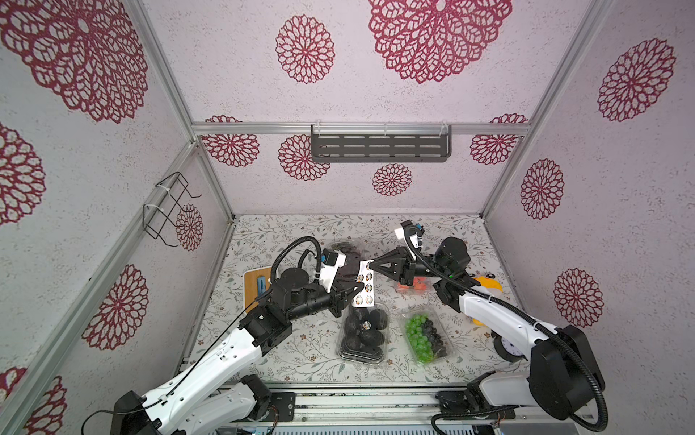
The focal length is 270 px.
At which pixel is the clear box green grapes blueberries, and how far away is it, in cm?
(428, 340), 83.2 cm
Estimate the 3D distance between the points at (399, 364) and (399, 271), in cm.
35.5
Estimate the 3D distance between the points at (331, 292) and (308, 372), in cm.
36.7
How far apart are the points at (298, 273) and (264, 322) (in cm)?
11.5
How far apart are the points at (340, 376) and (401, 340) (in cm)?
22.2
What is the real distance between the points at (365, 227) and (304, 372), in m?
0.64
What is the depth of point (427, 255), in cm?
66.6
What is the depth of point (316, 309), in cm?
59.2
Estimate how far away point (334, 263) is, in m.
0.60
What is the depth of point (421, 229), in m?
0.65
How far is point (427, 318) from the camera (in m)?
0.90
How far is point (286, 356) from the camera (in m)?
0.85
